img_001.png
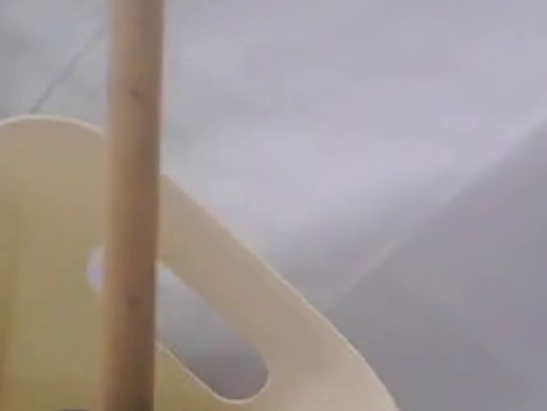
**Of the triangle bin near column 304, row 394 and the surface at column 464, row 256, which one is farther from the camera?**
I'd go with the surface at column 464, row 256.

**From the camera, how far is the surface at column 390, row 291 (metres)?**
About 0.453 meters.

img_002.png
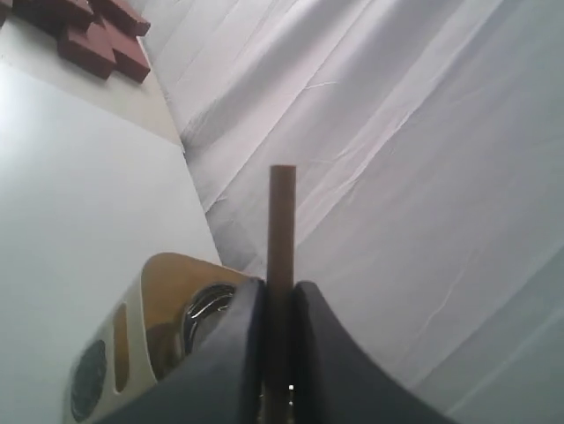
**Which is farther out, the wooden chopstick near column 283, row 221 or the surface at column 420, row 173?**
The farther one is the surface at column 420, row 173.

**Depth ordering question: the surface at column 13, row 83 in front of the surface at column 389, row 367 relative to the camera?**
No

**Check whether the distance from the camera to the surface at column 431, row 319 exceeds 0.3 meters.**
Yes

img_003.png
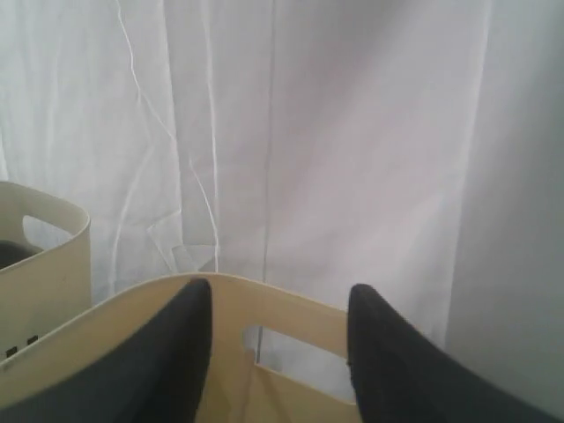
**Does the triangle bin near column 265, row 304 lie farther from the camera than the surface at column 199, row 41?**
No

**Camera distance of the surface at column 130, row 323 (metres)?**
The depth is 0.241 meters.

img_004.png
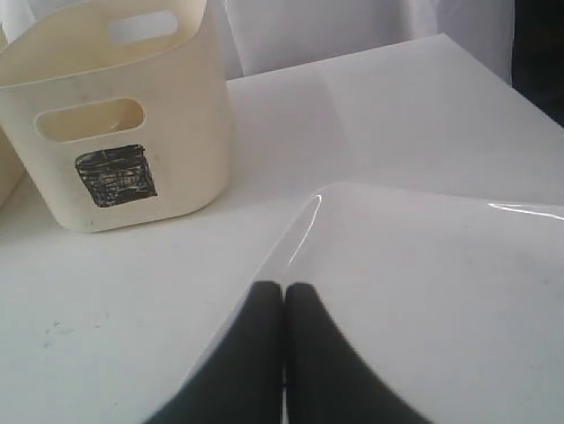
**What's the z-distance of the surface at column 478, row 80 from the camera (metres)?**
I'd estimate 0.622 meters.

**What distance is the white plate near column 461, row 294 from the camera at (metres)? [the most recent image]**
About 0.362 meters from the camera.

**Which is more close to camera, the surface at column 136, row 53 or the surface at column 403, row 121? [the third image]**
The surface at column 403, row 121 is in front.

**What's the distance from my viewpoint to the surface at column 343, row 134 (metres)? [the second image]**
I'd say 0.734 meters.

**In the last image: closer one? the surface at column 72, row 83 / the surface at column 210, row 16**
The surface at column 72, row 83.

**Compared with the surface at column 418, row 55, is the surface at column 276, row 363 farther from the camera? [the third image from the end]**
No

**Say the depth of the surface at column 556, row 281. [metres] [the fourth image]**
I'd say 0.359 meters.

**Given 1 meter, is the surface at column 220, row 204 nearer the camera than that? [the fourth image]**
Yes

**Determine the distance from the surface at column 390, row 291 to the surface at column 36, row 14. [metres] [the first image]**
My estimate is 0.210 meters.

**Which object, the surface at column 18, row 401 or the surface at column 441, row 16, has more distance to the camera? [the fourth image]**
The surface at column 441, row 16 lies farther out.

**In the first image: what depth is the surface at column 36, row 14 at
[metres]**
Roughly 0.449 meters.

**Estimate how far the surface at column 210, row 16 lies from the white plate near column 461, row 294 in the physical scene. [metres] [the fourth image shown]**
Straight line: 0.307 meters.

